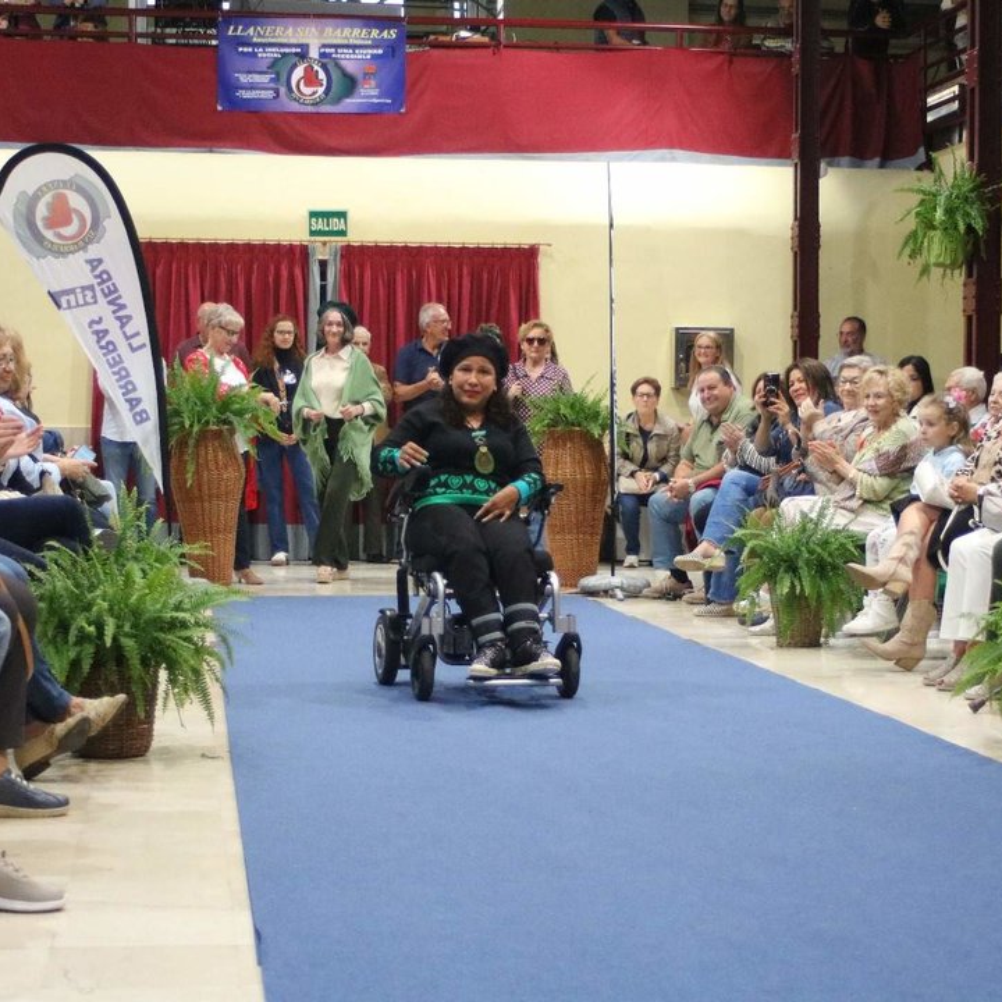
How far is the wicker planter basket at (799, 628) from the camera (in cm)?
733.6
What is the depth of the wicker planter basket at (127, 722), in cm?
478.1
